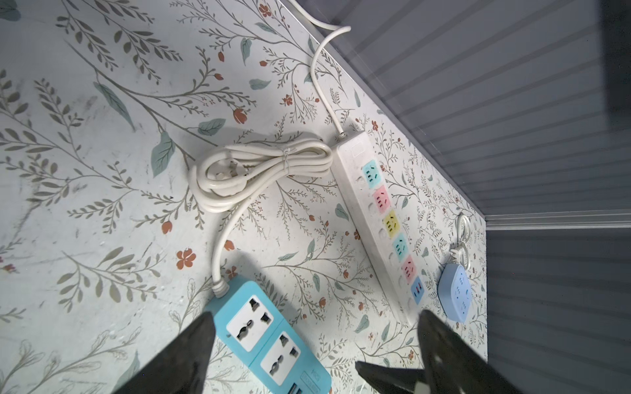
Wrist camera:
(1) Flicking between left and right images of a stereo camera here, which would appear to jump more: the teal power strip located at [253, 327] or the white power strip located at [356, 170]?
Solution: The teal power strip.
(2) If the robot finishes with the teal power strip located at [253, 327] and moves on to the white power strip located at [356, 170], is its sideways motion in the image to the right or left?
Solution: Right.
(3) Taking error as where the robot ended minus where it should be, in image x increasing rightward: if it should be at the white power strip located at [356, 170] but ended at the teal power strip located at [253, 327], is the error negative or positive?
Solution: Negative.
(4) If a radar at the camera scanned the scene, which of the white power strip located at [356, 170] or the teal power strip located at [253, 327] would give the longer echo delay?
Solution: The white power strip.
